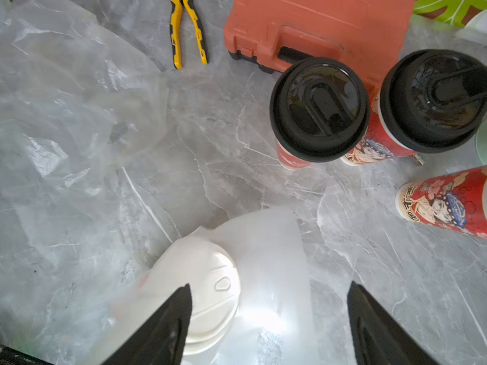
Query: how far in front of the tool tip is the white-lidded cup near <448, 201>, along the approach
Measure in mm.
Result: About 139 mm
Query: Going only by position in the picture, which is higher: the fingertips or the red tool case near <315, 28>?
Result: The red tool case near <315, 28>
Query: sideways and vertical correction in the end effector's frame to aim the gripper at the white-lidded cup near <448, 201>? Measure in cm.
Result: 20.8 cm to the right, then 3.5 cm down
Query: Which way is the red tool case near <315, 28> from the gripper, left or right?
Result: Right
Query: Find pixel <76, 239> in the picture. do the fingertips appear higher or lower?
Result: Lower
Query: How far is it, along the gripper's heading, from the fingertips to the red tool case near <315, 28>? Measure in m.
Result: About 0.311 m
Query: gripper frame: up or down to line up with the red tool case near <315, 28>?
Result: Up
